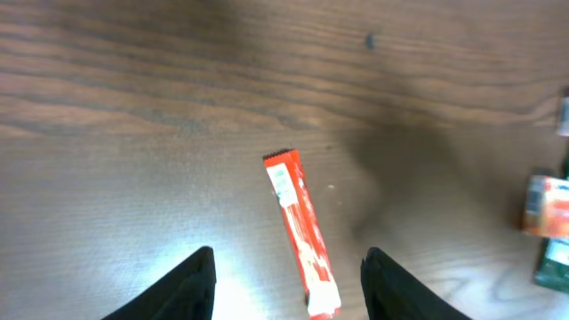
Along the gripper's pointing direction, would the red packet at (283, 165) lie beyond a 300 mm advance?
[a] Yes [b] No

b

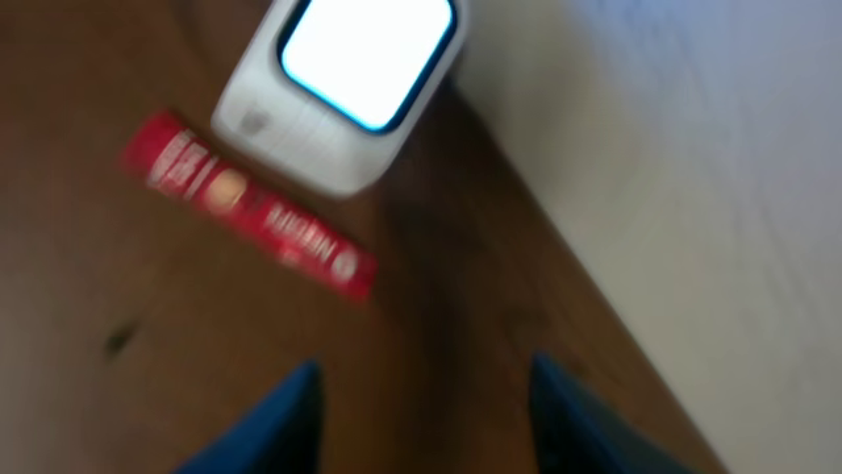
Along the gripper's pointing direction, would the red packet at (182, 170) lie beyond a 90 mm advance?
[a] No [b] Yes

b

